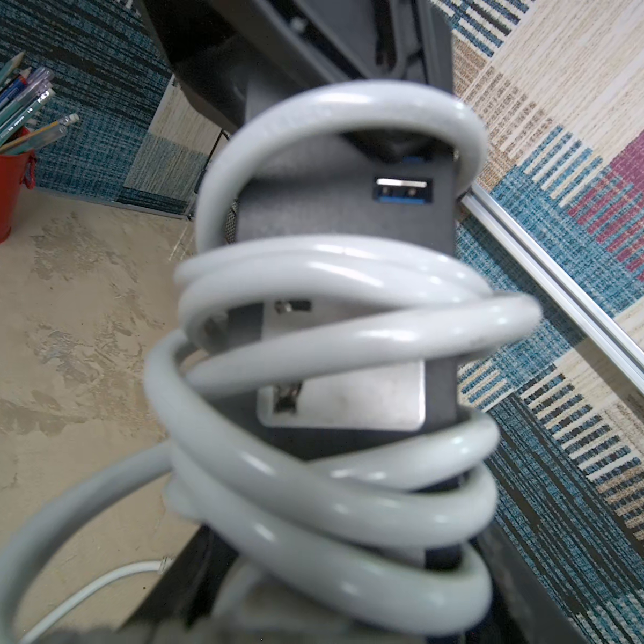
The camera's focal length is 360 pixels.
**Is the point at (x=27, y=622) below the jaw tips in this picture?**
yes

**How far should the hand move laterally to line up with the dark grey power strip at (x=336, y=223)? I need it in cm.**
0.2 centimeters left

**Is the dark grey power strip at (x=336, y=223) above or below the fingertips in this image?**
above

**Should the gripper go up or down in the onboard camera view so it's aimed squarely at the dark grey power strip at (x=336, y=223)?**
up

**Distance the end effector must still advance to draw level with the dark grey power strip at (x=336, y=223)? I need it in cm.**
about 2.0 centimeters

